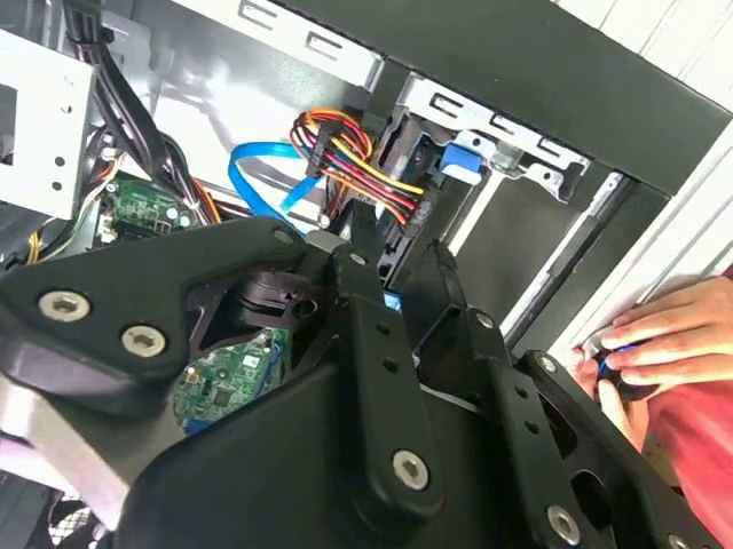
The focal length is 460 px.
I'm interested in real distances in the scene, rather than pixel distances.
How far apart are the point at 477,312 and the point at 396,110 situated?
5.69 inches

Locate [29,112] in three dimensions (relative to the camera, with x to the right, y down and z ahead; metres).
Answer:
(-0.115, -0.055, 0.154)

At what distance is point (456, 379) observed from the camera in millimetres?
107

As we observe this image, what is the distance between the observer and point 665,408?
64.1 cm

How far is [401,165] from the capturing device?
0.635 feet

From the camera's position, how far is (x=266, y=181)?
34.3 centimetres

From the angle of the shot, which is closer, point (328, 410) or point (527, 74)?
point (328, 410)

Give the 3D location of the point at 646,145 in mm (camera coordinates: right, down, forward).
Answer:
(108, -48, 172)

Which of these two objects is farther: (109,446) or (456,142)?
(456,142)

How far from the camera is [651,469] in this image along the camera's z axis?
0.092m

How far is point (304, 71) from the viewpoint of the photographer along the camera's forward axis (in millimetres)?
305

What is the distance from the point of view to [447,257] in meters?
0.148

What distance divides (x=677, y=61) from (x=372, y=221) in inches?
12.55

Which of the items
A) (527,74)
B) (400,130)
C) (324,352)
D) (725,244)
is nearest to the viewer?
(324,352)

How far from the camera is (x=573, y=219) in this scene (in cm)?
19.9

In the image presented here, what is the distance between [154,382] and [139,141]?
0.567 ft

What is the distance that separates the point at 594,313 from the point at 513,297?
0.268m

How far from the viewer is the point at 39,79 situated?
0.488 feet

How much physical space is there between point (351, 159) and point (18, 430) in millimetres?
147

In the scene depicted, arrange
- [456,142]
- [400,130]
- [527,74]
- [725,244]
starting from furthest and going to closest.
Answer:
1. [725,244]
2. [400,130]
3. [456,142]
4. [527,74]

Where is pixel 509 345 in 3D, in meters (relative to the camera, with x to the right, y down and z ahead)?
(0.070, 0.036, 0.221)

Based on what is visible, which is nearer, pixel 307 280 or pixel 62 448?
pixel 62 448
